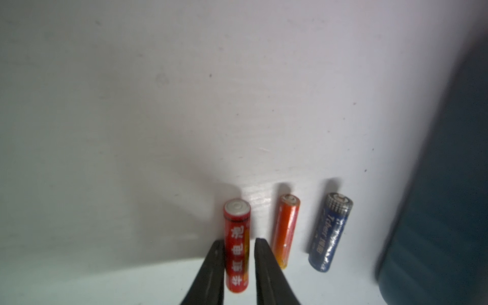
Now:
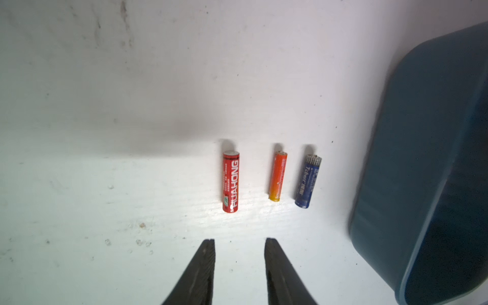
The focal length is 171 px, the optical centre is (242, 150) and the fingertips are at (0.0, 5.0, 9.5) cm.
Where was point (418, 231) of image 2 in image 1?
out of view
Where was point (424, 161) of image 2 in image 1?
out of view
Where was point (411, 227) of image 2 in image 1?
out of view
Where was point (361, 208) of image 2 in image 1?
[400, 257]
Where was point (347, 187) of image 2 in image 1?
[379, 227]
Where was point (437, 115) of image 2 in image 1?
out of view
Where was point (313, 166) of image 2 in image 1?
[339, 216]
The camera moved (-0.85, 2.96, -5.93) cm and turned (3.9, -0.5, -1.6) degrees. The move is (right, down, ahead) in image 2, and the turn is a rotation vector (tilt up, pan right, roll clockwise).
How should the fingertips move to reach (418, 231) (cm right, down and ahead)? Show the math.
Same point in image 1: out of view, so can't triangulate
Estimated depth ≈ 13.0 cm
Right of the camera ≈ 13.5 cm
Down from the camera ≈ 5.8 cm
Offset = (right, down, depth) − fingertips = (13.5, 5.8, 13.0) − (0.0, 5.0, 9.5) = (13.5, 0.8, 3.5) cm
Between the fingers? no
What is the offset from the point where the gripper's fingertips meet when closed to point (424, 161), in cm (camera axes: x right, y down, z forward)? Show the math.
Same point in image 1: out of view, so can't triangulate
Estimated depth ≈ 13.0 cm
Right of the camera = (x − centre x) × depth ÷ focal length = (424 − 242) × 13.0 ÷ 171 = 13.8 cm
Down from the camera = (y − centre y) × depth ÷ focal length = (161 − 150) × 13.0 ÷ 171 = 0.8 cm
Offset = (right, down, depth) − fingertips = (13.8, 0.8, 13.0) − (0.0, 5.0, 9.5) = (13.8, -4.2, 3.5) cm
Between the fingers? no
